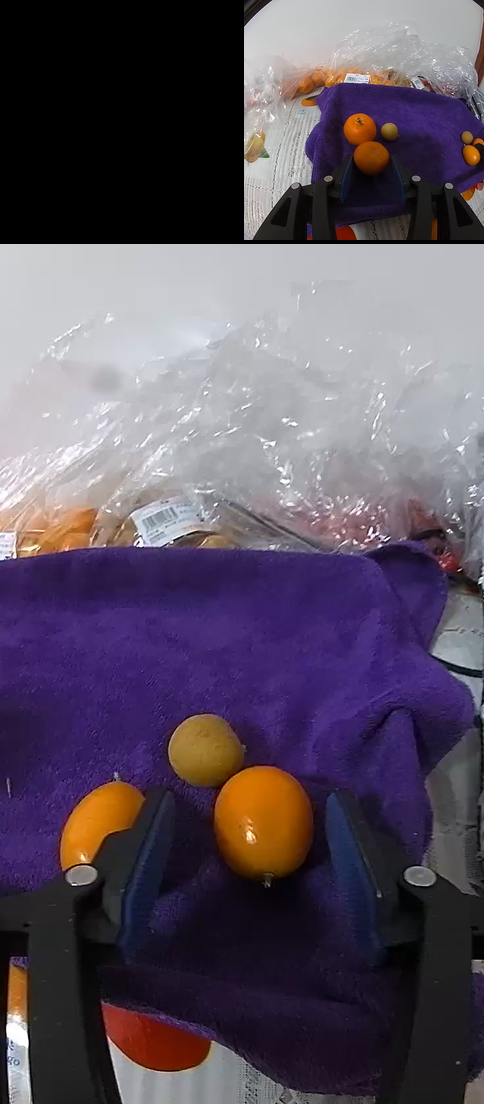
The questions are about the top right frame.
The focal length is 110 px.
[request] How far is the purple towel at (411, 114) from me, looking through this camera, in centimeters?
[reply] 21 cm.
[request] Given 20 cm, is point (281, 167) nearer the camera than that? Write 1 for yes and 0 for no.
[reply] 1
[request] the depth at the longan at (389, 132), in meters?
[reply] 0.15 m, roughly.
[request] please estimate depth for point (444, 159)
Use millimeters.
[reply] Looks like 136 mm.
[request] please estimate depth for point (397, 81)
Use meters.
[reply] The camera is 0.26 m from point (397, 81).
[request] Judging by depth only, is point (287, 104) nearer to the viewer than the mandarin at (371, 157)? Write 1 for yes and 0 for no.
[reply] 0
